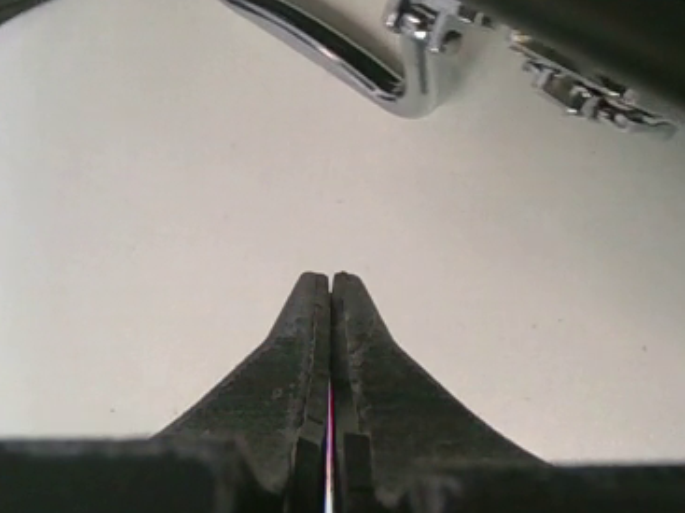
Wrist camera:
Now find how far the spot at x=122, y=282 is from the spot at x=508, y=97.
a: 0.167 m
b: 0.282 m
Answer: a
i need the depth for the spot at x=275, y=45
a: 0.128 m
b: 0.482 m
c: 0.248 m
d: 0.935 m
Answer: c
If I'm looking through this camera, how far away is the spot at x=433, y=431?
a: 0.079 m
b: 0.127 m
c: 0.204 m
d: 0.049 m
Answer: a
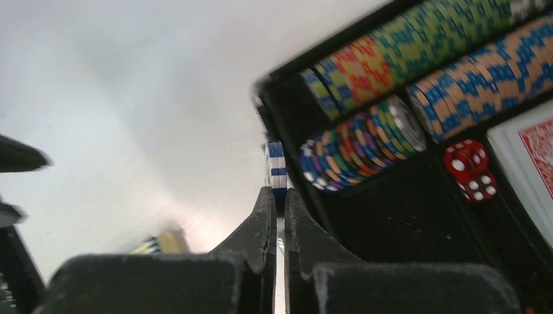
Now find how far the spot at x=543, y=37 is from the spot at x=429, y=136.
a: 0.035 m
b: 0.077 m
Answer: b
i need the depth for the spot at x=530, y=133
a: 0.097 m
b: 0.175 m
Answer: b
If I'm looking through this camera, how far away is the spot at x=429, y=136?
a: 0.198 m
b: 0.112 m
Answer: a
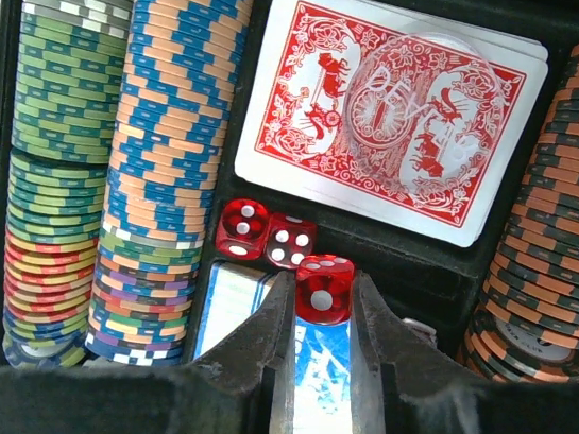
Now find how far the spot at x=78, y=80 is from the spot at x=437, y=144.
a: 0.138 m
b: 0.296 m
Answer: a
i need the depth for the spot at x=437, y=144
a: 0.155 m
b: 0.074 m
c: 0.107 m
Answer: a
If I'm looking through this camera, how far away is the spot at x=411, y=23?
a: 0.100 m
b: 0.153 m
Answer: b
